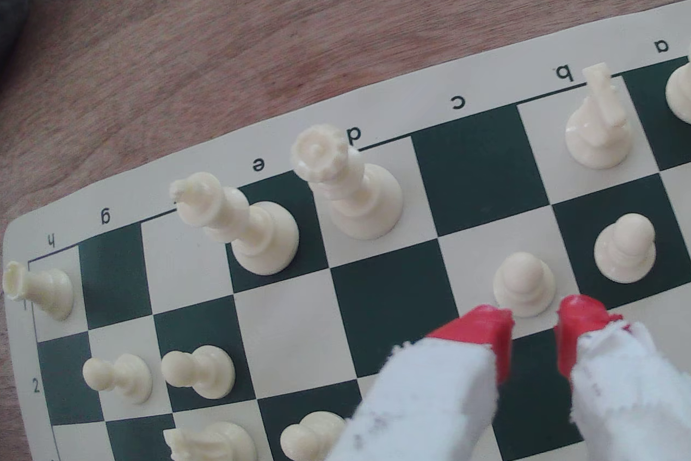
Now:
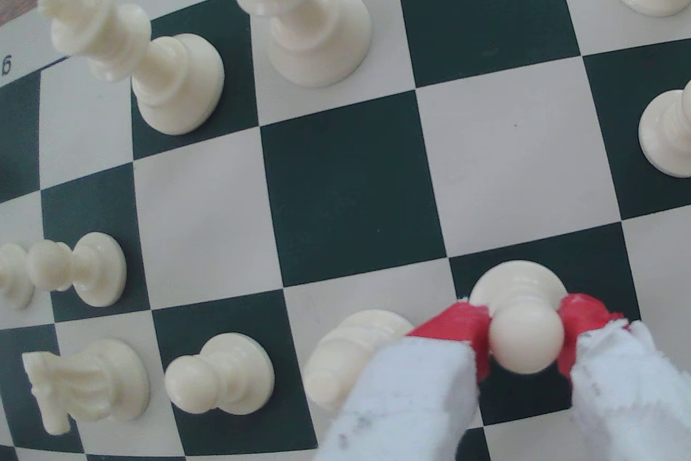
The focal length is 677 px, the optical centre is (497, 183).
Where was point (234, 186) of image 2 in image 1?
[314, 311]
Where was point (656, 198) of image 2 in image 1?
[610, 300]
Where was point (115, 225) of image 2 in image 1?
[223, 339]
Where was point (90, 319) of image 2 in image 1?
[204, 408]
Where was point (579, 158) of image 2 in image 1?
[553, 276]
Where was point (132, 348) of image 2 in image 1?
[242, 427]
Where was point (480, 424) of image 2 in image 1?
[498, 457]
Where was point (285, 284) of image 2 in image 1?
[358, 375]
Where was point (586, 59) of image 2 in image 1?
[554, 206]
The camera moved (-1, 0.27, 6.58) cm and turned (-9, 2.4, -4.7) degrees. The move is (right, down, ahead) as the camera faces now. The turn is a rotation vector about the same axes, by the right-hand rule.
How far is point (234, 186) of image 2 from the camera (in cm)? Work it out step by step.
Same point in image 1: (314, 311)
Lens distortion: too large to triangulate
Depth by eye ≈ 14.3 cm
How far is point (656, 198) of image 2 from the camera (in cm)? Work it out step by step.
Same point in image 1: (610, 300)
Lens distortion: small
Corrected for the turn = (610, 300) rotated by (9, -2.4, 4.7) degrees = (574, 200)
Disparity in x = 574 - 656 = -82 px
Pixels from centre = 574 - 497 = 77 px
Depth = (focal length × move right - pixels from centre × move ahead) / disparity = (677 × (-1) - 77 × 6.58) / (-82) = (-677 - 506.66) / (-82) = -1183.66 / (-82) = 14.4 cm
